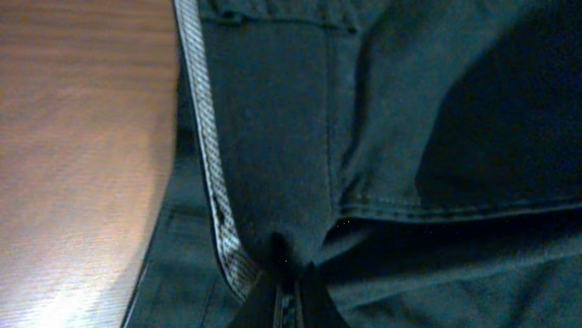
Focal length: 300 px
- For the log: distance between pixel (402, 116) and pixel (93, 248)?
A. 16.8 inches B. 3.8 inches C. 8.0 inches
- C
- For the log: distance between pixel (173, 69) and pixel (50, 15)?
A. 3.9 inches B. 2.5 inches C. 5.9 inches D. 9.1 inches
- B
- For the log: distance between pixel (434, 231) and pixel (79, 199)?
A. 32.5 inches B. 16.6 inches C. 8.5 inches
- C
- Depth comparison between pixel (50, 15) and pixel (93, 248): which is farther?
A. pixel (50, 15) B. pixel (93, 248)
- B
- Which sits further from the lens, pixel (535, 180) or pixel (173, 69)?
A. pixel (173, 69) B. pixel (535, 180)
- B
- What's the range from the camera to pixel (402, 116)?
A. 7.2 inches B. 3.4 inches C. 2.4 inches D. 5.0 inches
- A
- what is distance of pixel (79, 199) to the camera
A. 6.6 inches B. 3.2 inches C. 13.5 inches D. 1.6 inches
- A
